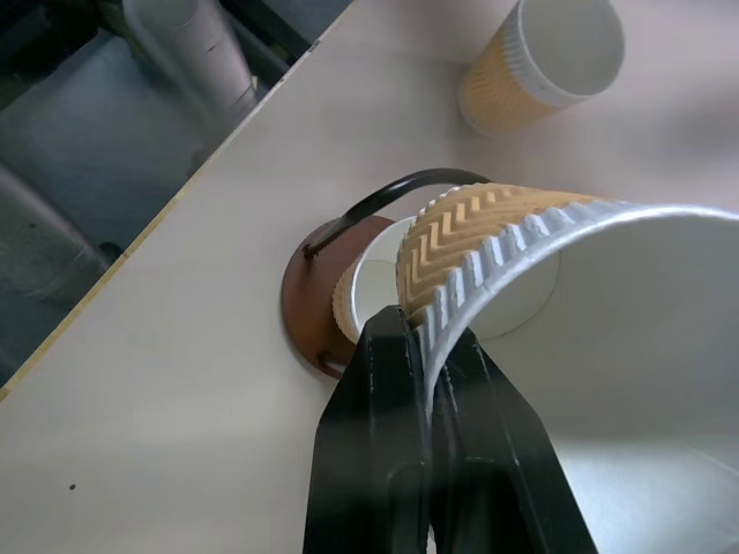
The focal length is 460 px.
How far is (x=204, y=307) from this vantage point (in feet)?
0.87

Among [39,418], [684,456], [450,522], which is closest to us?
[450,522]

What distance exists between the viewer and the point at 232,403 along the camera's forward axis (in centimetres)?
26.4

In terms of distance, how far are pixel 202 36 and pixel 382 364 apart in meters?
0.47

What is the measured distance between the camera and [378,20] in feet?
1.05

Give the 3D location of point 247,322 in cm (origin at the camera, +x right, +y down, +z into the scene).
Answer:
(-6.9, 2.8, 27.2)

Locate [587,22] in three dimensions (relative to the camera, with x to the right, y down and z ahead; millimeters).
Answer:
(130, -148, 263)

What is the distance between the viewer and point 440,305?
7.2 centimetres

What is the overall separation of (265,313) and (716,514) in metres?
0.23

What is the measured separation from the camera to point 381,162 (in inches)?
12.20

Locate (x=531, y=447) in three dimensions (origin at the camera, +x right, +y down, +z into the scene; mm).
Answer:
(22, 23, 61)

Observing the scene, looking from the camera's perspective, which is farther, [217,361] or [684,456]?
[217,361]

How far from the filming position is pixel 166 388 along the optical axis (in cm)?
25.6

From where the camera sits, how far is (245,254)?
0.904ft

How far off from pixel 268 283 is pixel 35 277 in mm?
291

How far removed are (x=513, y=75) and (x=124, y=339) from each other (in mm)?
268

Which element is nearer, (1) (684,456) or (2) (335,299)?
(1) (684,456)

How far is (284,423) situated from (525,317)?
0.586 feet

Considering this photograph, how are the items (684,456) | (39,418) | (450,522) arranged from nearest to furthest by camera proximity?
1. (450,522)
2. (684,456)
3. (39,418)

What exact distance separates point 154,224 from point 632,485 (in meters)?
0.26

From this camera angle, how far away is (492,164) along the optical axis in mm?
335

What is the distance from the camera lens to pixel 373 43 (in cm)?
31.9
